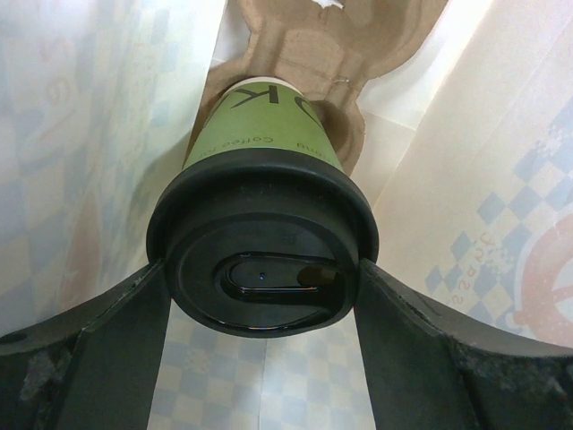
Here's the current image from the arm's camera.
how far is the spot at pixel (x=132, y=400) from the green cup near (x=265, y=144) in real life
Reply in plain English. The green cup near (x=265, y=144) and the spot at pixel (x=132, y=400) sit about 92mm from each other.
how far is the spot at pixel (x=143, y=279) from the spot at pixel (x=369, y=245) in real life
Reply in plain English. The spot at pixel (x=369, y=245) and the spot at pixel (x=143, y=279) sit about 81mm from each other.
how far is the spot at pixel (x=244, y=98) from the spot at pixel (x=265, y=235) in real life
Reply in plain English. The spot at pixel (x=265, y=235) and the spot at pixel (x=244, y=98) sit about 85mm from each other.
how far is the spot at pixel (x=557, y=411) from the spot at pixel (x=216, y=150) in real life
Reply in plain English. The spot at pixel (x=216, y=150) and the spot at pixel (x=557, y=411) sit about 121mm from each other.
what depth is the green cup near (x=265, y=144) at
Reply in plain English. In camera coordinates, the green cup near (x=265, y=144) has a depth of 139mm.
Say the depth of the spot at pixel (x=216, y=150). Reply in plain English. Looking through the camera, the spot at pixel (x=216, y=150) is about 143mm away.
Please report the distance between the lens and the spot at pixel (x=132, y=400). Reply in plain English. The spot at pixel (x=132, y=400) lies at roughly 104mm from the camera.
